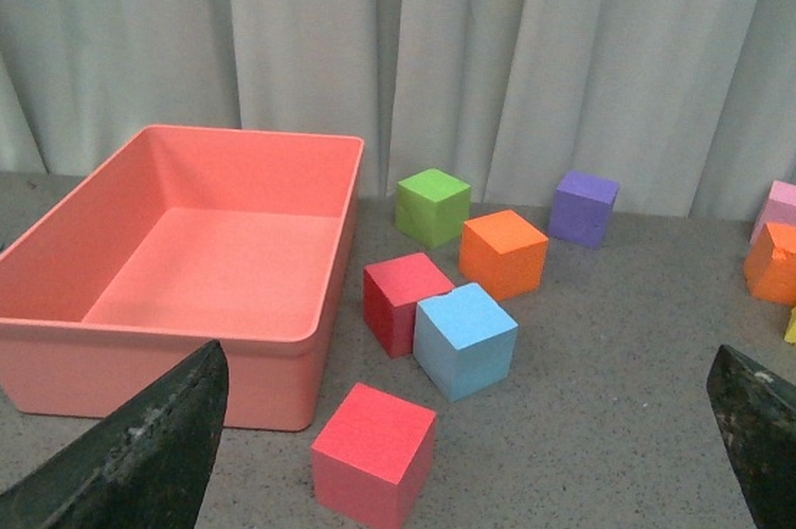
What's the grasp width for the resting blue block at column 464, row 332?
I'd say 8 cm.

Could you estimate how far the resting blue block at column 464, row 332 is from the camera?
It's 43 cm away.

